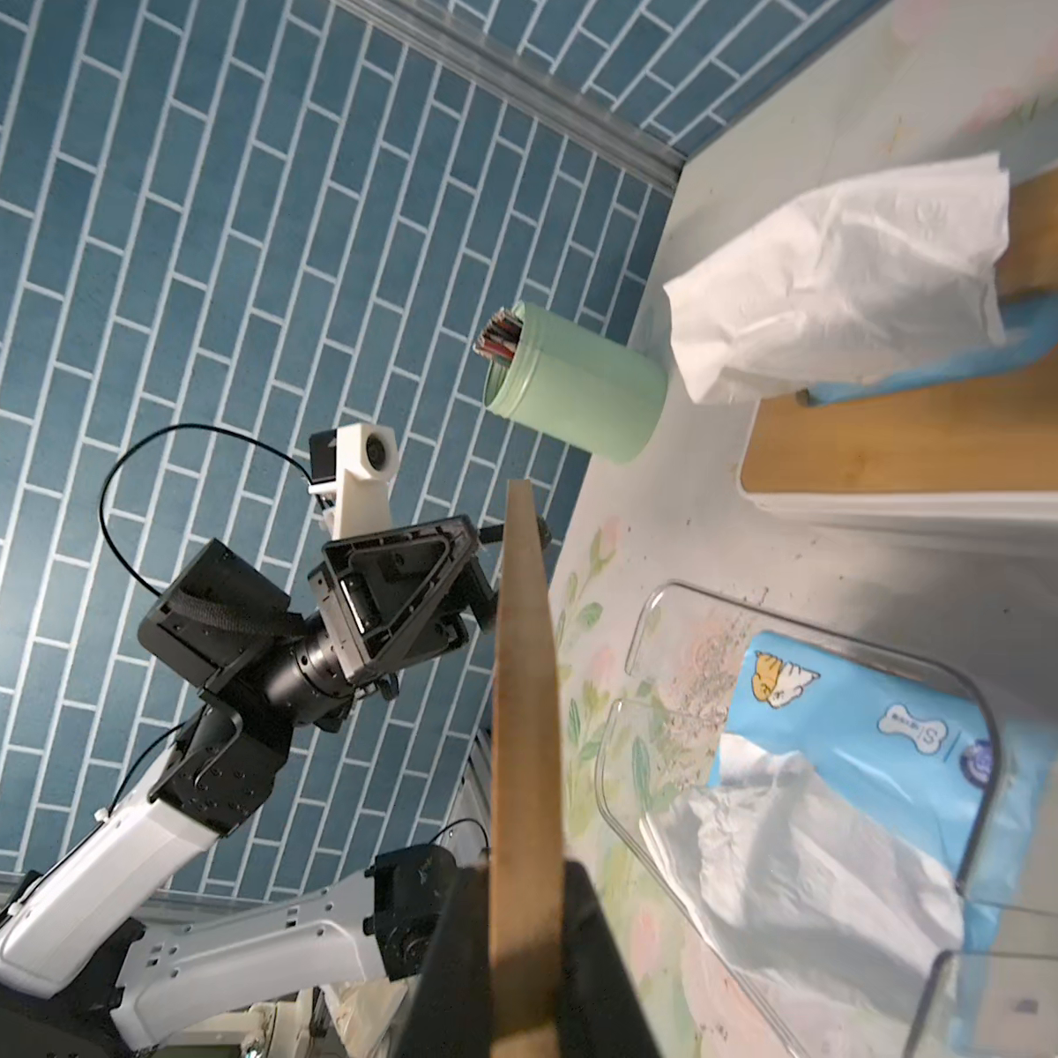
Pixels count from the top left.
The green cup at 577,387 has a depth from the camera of 55.4 cm.
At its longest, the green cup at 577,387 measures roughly 15.3 cm.
